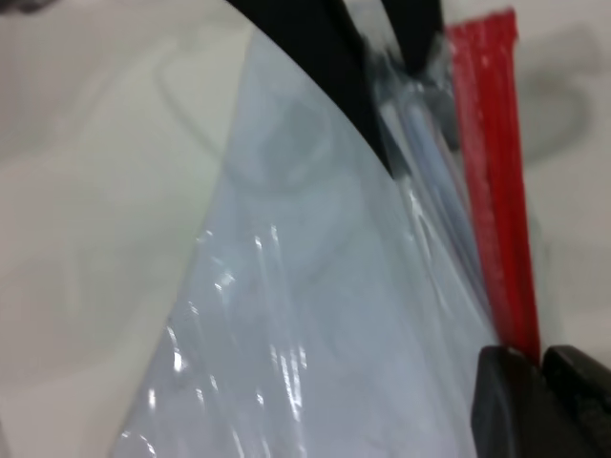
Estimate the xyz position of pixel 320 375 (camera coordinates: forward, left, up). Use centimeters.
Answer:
(27.0, -0.9, -6.6)

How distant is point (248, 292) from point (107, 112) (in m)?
0.153

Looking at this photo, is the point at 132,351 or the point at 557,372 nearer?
the point at 557,372

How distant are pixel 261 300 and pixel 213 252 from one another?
0.039 m

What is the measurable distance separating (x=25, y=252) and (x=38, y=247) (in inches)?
0.40

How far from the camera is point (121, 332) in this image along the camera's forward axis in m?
0.314

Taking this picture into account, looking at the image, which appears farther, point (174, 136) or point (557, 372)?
point (174, 136)

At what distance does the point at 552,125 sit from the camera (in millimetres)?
259

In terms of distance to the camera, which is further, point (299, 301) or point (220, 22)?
point (220, 22)

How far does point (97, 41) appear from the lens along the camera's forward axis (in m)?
0.377

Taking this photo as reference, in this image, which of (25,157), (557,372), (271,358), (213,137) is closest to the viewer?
(557,372)

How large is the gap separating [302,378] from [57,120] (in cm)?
23.1

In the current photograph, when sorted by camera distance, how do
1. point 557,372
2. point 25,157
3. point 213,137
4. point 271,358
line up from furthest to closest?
point 25,157, point 213,137, point 271,358, point 557,372

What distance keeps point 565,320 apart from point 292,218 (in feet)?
0.434

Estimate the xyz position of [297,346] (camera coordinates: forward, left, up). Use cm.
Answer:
(27.8, 0.1, -5.4)

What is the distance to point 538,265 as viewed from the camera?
24.7cm

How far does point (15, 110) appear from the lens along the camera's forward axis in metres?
0.388

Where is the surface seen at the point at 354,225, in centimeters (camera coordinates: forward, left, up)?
(28.2, -2.6, 0.4)

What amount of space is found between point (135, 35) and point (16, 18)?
11.0 centimetres

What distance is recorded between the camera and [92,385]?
31.2cm

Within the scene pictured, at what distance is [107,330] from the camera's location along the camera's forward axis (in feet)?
1.040

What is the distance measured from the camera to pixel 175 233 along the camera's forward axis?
0.317 metres

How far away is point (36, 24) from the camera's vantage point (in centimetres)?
40.3
